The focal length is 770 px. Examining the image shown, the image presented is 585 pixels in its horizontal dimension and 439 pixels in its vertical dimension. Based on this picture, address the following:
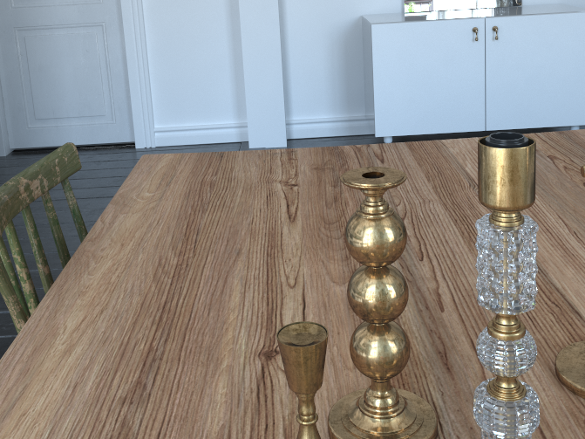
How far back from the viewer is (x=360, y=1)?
4432 mm

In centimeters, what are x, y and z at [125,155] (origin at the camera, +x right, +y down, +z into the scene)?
(-99, -38, 455)

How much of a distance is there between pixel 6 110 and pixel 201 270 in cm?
401

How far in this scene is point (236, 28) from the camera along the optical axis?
4483mm

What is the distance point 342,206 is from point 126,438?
0.67m

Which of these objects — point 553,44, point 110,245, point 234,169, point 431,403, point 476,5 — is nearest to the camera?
point 431,403

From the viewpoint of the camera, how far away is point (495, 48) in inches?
157

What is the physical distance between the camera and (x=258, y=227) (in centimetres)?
126

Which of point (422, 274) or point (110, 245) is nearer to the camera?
point (422, 274)

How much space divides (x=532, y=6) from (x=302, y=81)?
12.9 feet

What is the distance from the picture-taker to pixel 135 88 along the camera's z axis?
180 inches

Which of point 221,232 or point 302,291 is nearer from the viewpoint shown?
point 302,291

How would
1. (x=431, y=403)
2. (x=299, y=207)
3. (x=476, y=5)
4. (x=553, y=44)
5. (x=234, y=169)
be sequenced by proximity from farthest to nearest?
(x=476, y=5) → (x=553, y=44) → (x=234, y=169) → (x=299, y=207) → (x=431, y=403)

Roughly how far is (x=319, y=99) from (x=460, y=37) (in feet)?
3.34

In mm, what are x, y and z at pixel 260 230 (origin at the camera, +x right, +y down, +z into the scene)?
(-51, 17, 1240)

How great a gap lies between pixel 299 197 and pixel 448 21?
285 cm

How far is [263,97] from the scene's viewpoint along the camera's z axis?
4425 millimetres

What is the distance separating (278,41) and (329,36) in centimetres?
36

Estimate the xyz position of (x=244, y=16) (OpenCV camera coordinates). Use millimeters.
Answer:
(-274, -1151, 4265)

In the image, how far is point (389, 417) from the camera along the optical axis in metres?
0.71

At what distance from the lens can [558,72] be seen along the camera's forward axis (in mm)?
4029

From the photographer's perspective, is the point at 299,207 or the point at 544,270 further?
the point at 299,207

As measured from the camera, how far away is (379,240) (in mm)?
651
